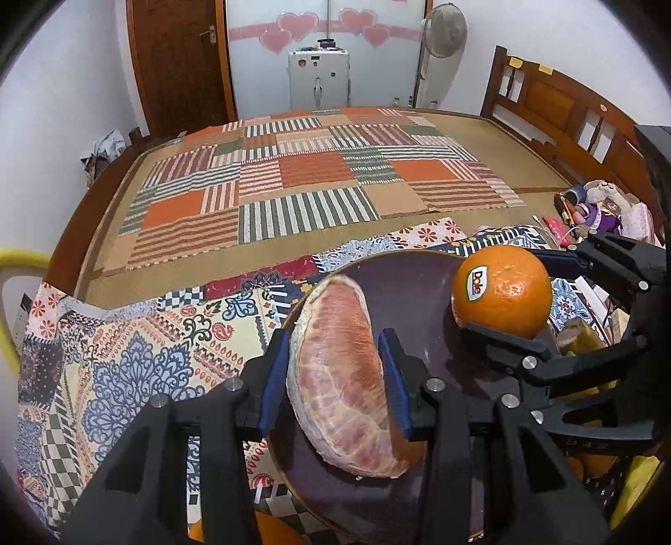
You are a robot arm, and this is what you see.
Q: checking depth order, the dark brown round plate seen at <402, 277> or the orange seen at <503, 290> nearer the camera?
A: the orange
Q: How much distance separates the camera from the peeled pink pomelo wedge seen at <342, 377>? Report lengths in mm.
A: 97 millimeters
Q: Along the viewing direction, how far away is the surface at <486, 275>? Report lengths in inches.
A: 4.9 inches
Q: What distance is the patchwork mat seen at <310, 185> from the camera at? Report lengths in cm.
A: 59.6 centimeters
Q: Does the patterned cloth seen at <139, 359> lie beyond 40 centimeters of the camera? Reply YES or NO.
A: NO
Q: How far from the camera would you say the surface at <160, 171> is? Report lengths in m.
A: 0.688 meters
